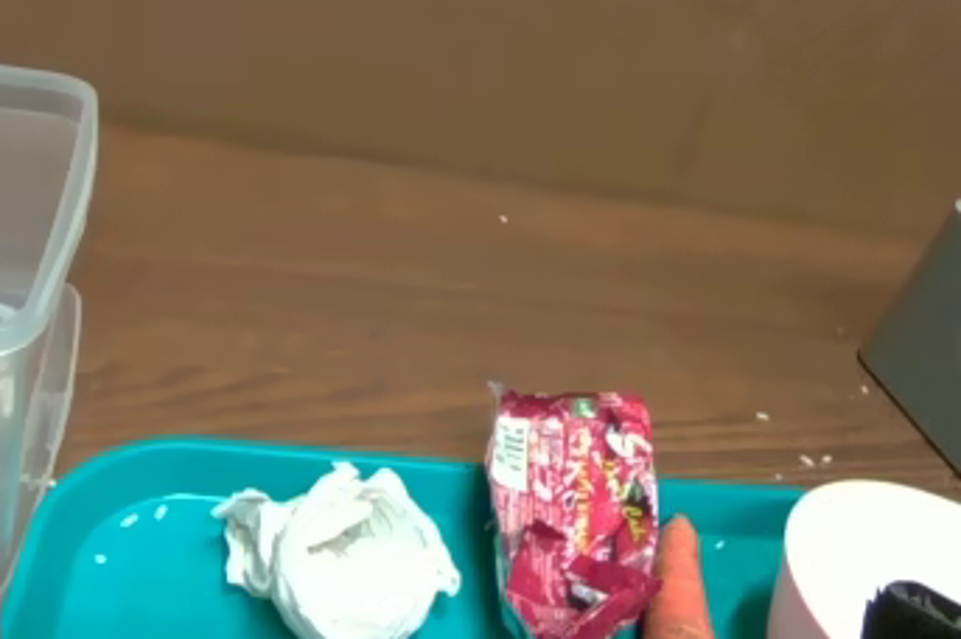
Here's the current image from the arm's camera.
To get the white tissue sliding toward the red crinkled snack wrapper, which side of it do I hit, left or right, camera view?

left

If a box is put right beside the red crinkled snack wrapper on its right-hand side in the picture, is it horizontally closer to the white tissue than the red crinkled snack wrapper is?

no

